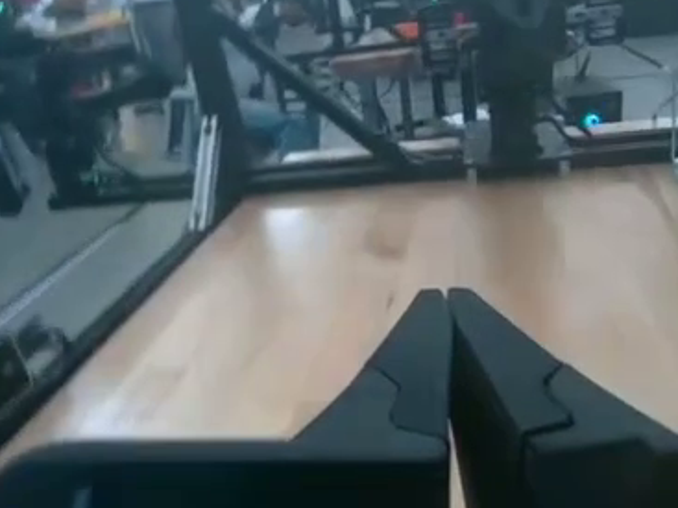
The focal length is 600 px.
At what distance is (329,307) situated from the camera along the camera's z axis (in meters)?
0.493

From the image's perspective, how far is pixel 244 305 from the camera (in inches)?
20.38

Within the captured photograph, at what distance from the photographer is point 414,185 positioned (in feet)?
2.396

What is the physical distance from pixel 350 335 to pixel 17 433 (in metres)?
0.230

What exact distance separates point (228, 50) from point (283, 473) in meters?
0.734

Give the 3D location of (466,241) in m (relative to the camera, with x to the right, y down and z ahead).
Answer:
(0.122, -0.013, 0.563)

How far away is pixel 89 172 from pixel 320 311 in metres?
0.500

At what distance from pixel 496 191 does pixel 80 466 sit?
66.7cm

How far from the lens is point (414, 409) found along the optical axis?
64 millimetres

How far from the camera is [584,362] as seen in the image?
37.1 centimetres

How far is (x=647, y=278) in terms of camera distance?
1.469 ft

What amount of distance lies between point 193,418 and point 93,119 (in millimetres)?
620

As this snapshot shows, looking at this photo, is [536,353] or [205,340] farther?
[205,340]

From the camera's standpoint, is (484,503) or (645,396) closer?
(484,503)

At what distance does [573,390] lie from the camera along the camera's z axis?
0.218 ft

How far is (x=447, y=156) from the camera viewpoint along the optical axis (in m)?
0.729

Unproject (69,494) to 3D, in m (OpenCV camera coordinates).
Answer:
(-0.015, 0.014, 0.036)

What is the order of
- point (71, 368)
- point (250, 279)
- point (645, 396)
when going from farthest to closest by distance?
point (250, 279) → point (71, 368) → point (645, 396)

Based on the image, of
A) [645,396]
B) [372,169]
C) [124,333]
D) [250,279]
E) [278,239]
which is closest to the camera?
[645,396]

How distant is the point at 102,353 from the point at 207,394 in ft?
0.401

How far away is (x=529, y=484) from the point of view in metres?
0.061

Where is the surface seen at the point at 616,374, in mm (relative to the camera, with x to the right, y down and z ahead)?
(170, 74, 357)

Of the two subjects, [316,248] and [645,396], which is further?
[316,248]
